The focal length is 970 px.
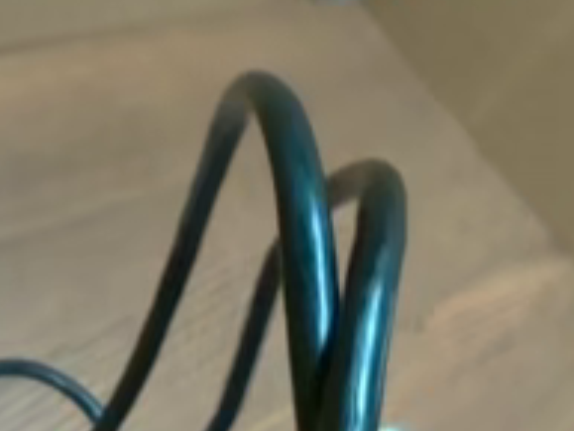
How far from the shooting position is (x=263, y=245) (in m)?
0.835

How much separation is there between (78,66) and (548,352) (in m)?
0.514

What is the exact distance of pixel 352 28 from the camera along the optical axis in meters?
1.094

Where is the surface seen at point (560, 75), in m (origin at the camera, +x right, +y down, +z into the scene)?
(0.287, -0.146, 0.989)

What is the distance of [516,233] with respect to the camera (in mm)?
1021

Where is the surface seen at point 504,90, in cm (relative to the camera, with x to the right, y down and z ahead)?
(23.9, -13.7, 104.1)

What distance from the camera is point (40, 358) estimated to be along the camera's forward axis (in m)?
0.676

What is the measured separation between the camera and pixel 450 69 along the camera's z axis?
1079 millimetres

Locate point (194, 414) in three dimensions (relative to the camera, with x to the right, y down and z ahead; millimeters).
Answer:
(-65, 142, 708)

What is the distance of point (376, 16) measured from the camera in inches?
44.52

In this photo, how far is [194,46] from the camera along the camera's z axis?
0.945 meters

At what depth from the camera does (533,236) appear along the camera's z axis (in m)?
1.032

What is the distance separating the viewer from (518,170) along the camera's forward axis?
41.43 inches

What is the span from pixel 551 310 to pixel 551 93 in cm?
22.7
